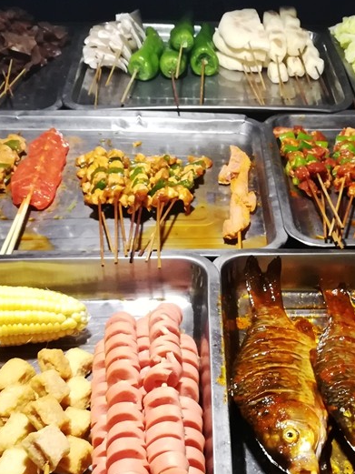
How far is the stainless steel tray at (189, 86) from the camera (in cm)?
89.1
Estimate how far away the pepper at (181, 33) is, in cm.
88.8
